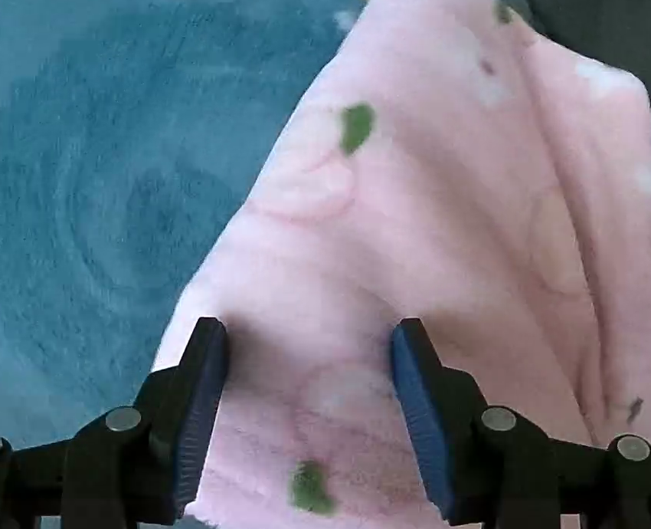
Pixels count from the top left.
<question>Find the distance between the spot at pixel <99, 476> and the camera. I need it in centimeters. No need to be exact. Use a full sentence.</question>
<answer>The distance between the lens and the spot at pixel <99, 476> is 6 cm.</answer>
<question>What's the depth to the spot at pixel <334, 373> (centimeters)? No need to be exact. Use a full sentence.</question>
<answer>The spot at pixel <334, 373> appears at a camera distance of 12 cm.</answer>
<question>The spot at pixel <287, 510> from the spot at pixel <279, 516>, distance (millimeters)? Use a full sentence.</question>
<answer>The spot at pixel <287, 510> and the spot at pixel <279, 516> are 3 mm apart.</answer>
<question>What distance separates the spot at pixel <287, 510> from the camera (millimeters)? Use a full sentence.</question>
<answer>The depth of the spot at pixel <287, 510> is 114 mm.</answer>
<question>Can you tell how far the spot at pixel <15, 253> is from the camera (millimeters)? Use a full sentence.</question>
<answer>The depth of the spot at pixel <15, 253> is 155 mm.</answer>
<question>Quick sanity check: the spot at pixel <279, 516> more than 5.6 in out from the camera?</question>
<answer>no</answer>
